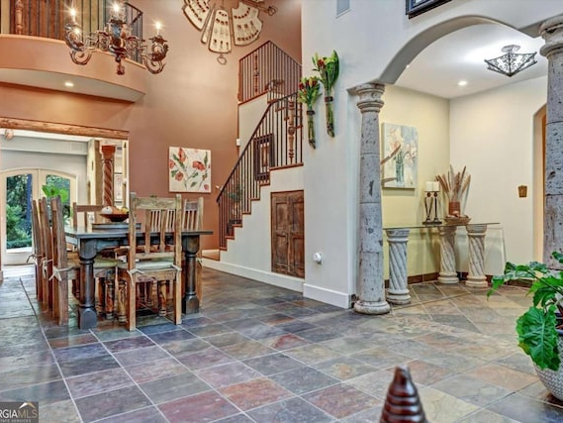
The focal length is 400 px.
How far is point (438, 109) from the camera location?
5.89 m

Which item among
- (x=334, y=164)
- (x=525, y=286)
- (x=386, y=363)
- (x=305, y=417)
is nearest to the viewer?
(x=305, y=417)

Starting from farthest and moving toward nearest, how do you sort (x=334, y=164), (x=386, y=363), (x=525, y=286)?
(x=525, y=286)
(x=334, y=164)
(x=386, y=363)

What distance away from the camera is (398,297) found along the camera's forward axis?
14.4 ft

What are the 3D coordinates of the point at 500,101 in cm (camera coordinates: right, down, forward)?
(303, -152, 542)

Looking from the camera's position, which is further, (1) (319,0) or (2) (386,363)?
(1) (319,0)

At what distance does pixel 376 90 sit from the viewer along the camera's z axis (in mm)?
3964

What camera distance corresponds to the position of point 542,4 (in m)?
2.58

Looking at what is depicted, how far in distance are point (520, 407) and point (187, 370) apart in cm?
196

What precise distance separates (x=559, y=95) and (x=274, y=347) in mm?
2597

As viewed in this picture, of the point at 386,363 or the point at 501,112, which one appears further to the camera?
the point at 501,112

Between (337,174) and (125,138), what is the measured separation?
4830mm

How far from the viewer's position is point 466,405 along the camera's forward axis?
2.09 metres

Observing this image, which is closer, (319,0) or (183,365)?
(183,365)

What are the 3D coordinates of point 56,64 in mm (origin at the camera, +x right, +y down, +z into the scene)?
(-3308, -2159, 5942)

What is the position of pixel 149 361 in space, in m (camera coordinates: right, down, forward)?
(-0.92, 1.04, 2.79)

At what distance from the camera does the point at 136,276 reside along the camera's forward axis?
3.56 meters

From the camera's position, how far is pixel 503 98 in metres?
5.39

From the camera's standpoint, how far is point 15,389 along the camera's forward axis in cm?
235

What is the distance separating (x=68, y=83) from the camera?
645 centimetres

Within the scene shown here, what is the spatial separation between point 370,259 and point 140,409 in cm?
258

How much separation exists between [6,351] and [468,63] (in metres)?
5.25

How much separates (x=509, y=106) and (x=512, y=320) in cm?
308
